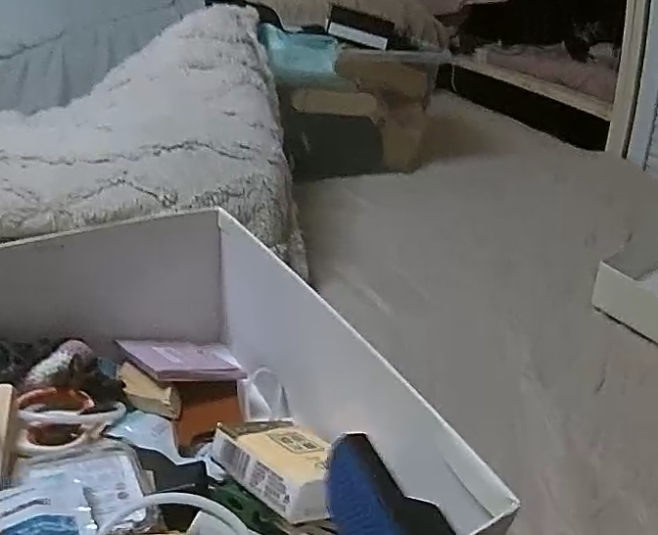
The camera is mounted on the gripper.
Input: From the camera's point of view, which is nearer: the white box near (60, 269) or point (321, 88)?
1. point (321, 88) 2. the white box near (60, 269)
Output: 2. the white box near (60, 269)
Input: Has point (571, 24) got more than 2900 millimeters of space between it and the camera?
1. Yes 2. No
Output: 2. No
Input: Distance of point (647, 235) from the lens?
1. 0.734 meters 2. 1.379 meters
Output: 1. 0.734 meters
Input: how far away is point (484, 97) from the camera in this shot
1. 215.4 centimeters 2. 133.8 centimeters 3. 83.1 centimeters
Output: 2. 133.8 centimeters
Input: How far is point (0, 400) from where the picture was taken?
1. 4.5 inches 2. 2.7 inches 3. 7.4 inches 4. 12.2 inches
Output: 4. 12.2 inches
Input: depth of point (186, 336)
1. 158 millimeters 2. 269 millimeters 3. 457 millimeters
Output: 3. 457 millimeters
